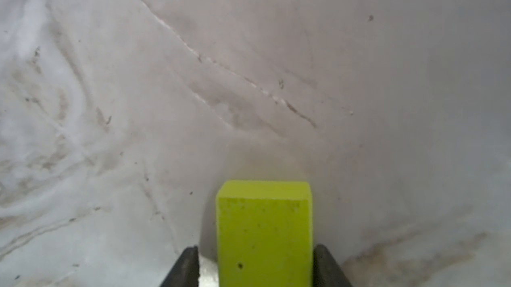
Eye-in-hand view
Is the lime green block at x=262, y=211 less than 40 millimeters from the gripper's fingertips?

Yep.

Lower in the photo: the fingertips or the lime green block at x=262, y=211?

The fingertips.

